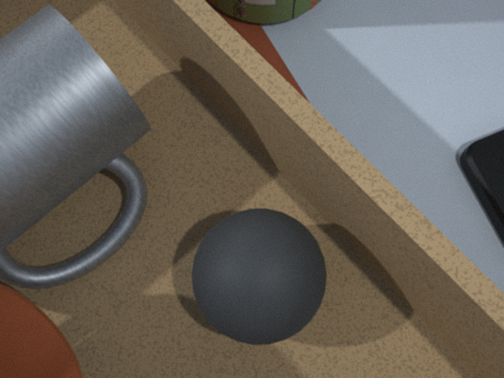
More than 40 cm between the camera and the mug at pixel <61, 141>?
no

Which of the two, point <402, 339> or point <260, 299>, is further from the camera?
point <402, 339>

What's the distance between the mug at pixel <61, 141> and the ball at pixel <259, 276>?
about 9.0 cm

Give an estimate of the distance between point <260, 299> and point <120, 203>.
about 10.1 cm

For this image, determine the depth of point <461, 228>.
about 25.1 cm

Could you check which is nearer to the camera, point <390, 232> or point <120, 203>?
point <390, 232>

